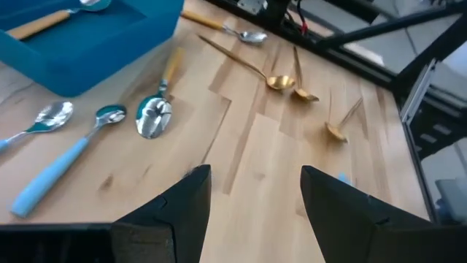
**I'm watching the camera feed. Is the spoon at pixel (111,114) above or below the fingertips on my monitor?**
above

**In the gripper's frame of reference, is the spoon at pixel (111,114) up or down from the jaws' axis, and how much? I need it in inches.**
0.8 down

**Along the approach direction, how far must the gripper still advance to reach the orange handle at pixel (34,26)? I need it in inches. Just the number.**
10.2

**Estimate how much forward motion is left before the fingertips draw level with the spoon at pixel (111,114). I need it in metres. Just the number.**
0.183

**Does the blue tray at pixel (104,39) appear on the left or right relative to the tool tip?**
left

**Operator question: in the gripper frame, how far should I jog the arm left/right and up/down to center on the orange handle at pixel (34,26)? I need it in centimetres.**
29.0 to the left, 8.4 up

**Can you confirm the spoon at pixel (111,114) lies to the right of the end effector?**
no

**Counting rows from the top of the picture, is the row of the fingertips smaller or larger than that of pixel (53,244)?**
smaller

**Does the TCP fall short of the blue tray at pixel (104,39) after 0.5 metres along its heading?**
no

